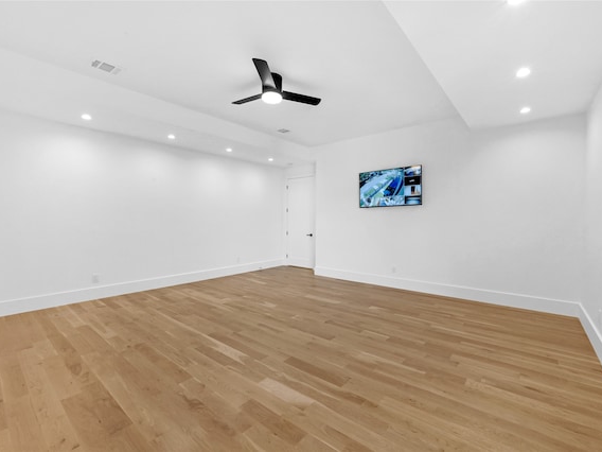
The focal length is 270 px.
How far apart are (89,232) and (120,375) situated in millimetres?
3304

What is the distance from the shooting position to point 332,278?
6151 mm

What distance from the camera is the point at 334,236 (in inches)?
246

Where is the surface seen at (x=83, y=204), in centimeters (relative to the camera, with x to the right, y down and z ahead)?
(-366, -37, 463)

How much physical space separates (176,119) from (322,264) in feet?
13.9

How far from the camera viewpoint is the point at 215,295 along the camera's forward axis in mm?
4840

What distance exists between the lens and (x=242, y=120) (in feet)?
15.9

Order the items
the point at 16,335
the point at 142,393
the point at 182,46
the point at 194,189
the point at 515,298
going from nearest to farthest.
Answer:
1. the point at 142,393
2. the point at 182,46
3. the point at 16,335
4. the point at 515,298
5. the point at 194,189

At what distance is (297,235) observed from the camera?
25.3 feet

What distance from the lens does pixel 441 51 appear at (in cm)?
230

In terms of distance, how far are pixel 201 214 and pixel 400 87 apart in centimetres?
473

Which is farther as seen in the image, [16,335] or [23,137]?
[23,137]

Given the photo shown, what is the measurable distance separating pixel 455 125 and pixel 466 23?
117 inches

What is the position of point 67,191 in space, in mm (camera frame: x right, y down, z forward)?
(-3797, -563, 4480)

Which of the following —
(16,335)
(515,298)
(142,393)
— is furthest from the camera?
(515,298)

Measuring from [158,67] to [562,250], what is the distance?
5.85 metres

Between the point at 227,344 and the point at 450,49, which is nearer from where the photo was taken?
the point at 450,49

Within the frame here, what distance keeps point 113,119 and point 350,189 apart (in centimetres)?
444

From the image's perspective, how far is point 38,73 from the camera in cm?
312

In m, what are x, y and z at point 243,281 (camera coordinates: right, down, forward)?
(-1.26, 1.22, 5.91)

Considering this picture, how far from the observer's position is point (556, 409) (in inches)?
72.6

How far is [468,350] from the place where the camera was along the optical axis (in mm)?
2708

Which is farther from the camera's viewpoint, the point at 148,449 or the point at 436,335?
the point at 436,335
